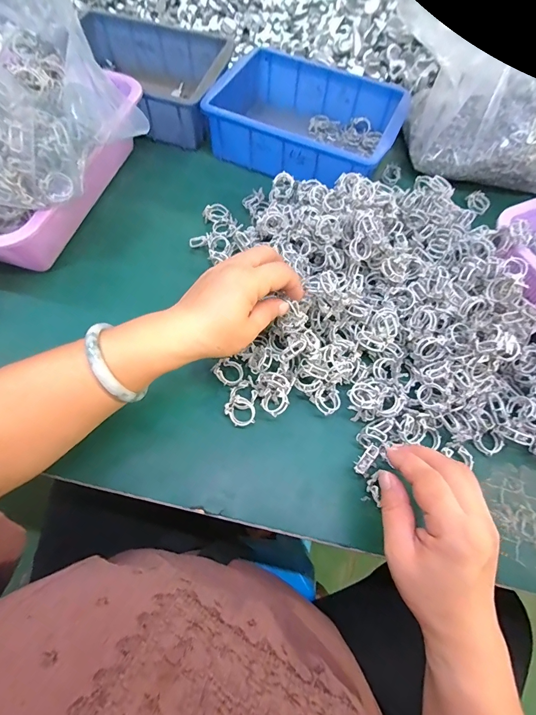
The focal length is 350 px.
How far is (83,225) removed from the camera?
438 mm

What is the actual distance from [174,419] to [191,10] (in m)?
0.73

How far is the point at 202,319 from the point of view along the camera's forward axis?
265mm

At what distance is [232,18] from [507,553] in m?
0.88

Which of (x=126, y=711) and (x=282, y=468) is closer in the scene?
(x=126, y=711)

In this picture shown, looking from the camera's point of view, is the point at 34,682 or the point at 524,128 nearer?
the point at 34,682

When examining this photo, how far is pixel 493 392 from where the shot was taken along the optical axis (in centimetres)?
32.8

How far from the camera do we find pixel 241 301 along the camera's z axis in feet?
0.89

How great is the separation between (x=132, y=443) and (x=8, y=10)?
2.736 feet

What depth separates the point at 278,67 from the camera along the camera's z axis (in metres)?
0.51

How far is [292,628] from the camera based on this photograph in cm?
26.5

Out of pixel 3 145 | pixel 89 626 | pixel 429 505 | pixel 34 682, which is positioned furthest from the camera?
pixel 3 145

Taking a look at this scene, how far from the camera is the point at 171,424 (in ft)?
1.12

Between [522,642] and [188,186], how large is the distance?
0.73 m

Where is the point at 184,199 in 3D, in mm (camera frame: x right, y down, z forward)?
(-115, -217, 477)

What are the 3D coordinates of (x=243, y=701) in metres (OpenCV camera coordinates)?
(-0.012, 0.173, 0.174)

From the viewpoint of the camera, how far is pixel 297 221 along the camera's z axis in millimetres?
395

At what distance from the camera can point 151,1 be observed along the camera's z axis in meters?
0.61

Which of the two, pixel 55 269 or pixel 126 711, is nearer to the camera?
pixel 126 711

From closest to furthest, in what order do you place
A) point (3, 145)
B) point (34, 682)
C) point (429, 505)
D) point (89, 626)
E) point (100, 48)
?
point (34, 682) < point (89, 626) < point (429, 505) < point (3, 145) < point (100, 48)

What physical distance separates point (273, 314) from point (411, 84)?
49.0 cm

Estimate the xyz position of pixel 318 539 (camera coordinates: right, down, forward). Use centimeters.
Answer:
(4.4, 15.8, 30.1)

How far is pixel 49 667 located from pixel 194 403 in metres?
0.22
